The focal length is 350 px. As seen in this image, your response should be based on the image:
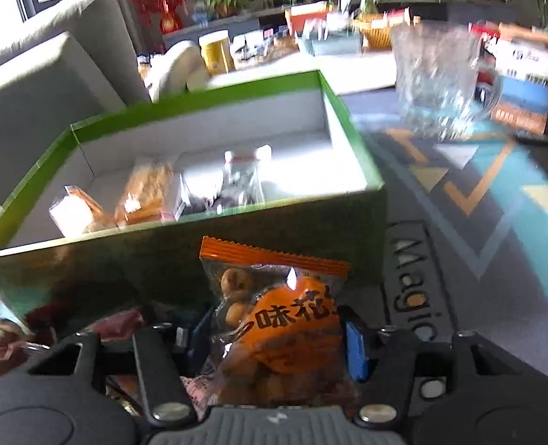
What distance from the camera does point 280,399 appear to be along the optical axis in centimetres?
11.1

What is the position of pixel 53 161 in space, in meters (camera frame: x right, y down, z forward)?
(-0.221, -0.061, 0.299)

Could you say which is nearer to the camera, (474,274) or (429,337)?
(429,337)

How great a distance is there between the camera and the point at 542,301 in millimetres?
160

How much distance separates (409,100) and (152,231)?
25.9 cm

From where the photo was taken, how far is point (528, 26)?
203.5cm

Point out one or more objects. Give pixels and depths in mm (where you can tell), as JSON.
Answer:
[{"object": "glass mug", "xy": [437, 78]}, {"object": "patterned mat", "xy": [484, 196], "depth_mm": 237}, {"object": "orange peanut packet", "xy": [281, 319], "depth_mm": 118}]

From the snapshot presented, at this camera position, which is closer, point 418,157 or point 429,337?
point 429,337

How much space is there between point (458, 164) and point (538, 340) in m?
0.173

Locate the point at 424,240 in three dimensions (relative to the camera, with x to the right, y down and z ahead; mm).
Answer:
(100, 12, 218)

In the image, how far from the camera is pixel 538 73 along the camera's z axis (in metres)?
0.535

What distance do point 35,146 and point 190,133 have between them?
0.515 metres

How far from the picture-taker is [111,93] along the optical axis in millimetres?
613

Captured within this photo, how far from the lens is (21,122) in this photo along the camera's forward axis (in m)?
0.549

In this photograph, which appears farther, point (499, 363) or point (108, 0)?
point (108, 0)

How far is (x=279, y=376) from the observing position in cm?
11.3

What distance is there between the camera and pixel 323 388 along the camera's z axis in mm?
114

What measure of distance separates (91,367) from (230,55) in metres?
1.017
